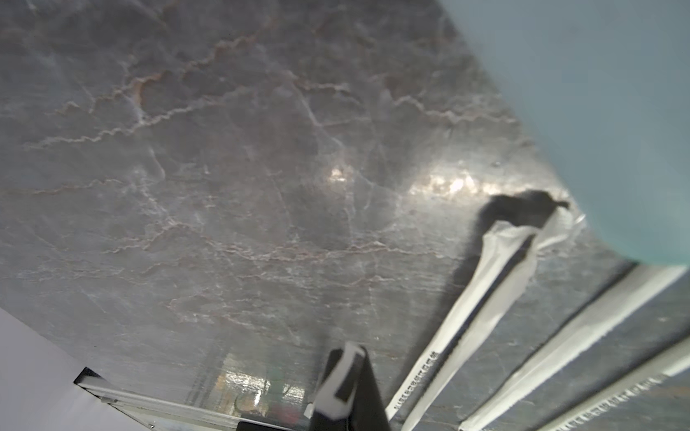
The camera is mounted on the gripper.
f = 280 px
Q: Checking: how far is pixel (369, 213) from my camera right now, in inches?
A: 3.7 in
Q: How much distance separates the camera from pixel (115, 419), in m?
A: 0.429 m
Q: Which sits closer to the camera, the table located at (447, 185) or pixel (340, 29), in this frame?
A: pixel (340, 29)
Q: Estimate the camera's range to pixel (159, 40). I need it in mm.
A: 70 mm
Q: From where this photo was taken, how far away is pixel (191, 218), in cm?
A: 11.2 cm
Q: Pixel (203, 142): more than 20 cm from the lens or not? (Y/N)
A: N
